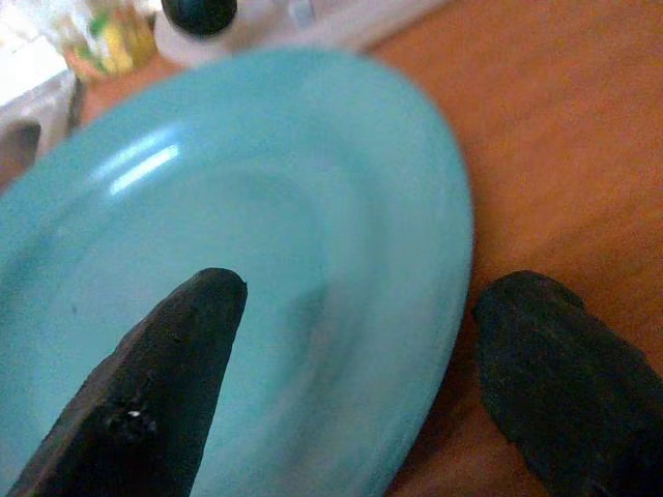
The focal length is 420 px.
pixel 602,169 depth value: 126 millimeters.
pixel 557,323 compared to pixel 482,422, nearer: Pixel 557,323.
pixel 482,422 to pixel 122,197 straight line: 190 millimeters.
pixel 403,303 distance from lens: 100 millimeters.
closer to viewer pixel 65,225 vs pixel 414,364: Pixel 414,364.
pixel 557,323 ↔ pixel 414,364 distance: 29 millimeters.
